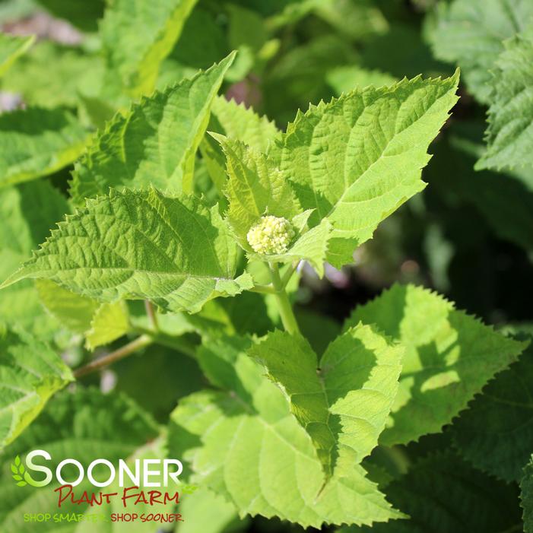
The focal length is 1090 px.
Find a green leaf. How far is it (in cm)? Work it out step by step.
Location: (264, 448)
Endpoints: (195, 393), (369, 523)
Apparent span = √((369 - 195)² + (523 - 393)²) = 217 px
Physical span ≈ 9.1 cm
Distance = focal length · physical span / apparent span = 1090 · 9.1 / 217 = 45.7 cm
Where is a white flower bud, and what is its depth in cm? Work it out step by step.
Location: (271, 235)
Endpoints: (248, 242), (293, 229)
Apparent span = √((293 - 248)² + (242 - 229)²) = 47 px
Physical span ≈ 1.8 cm
Distance = focal length · physical span / apparent span = 1090 · 1.8 / 47 = 41.7 cm
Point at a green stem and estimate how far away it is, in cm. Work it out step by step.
Location: (114, 356)
Endpoints: (74, 375), (151, 337)
Apparent span = √((151 - 74)² + (375 - 337)²) = 86 px
Physical span ≈ 3.9 cm
Distance = focal length · physical span / apparent span = 1090 · 3.9 / 86 = 49.4 cm
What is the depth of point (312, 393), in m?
0.411
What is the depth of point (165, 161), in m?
0.457
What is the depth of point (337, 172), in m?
0.419
